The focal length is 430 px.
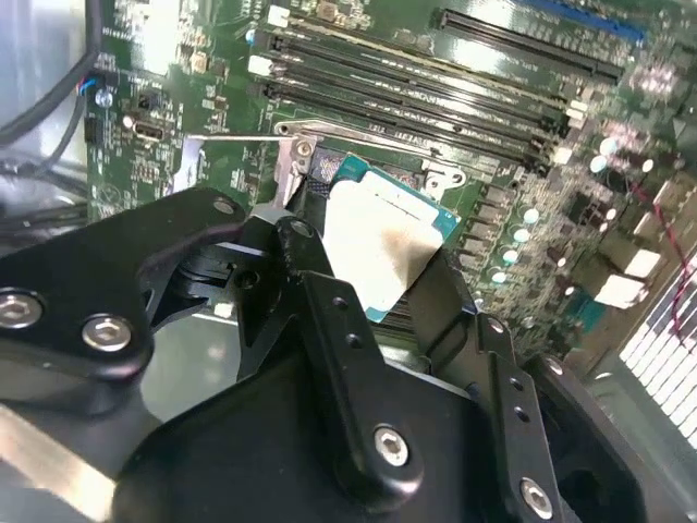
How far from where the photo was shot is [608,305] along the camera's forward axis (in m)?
0.26

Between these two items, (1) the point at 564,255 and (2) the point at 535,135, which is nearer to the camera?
(2) the point at 535,135

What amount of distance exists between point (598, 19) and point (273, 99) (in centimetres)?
15.2

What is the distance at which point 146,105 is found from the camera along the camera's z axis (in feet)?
0.68

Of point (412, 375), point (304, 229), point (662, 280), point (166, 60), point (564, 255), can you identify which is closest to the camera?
point (412, 375)

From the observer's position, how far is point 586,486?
3.70 inches

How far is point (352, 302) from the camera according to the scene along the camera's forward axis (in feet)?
0.30

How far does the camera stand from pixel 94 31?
0.604 feet

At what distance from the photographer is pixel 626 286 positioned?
23.1cm

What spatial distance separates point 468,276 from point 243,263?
0.18 metres

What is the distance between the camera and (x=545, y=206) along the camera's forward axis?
239 mm

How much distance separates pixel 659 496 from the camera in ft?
0.28

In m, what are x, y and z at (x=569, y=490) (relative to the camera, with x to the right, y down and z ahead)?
(0.050, 0.053, 0.097)

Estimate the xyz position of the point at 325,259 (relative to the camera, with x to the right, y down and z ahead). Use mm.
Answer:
(-6, 0, 111)

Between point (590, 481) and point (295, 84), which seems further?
point (295, 84)

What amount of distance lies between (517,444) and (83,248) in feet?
0.28

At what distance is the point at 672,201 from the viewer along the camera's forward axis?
22.2 cm

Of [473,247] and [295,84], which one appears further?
[473,247]

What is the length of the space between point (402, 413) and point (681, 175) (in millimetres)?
233

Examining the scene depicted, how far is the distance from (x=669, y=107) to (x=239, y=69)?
0.21 m

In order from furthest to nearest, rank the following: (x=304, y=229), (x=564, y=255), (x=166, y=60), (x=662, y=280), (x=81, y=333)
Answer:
(x=564, y=255), (x=662, y=280), (x=166, y=60), (x=304, y=229), (x=81, y=333)

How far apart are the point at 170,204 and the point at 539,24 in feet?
0.61

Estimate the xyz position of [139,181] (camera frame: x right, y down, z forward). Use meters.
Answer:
(-0.111, -0.041, 0.230)
